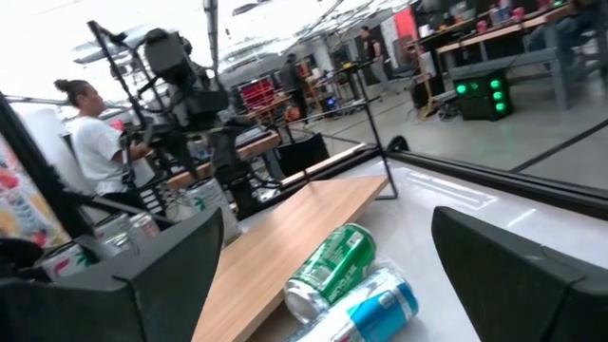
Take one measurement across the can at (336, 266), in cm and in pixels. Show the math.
True span ≈ 13.6 cm
Edges: (291, 312), (370, 233)
Span in the image = √((370 − 291)² + (312 − 233)²) = 112 px
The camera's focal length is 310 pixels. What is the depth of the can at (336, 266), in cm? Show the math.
Depth = focal length × true span / span in the image = 310 × 13.6 / 112 = 37.6 cm
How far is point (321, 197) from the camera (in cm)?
57.9
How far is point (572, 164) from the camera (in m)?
1.828
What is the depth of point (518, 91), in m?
3.406
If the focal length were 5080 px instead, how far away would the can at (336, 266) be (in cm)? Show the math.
Depth = focal length × true span / span in the image = 5080 × 13.6 / 112 = 616.9 cm
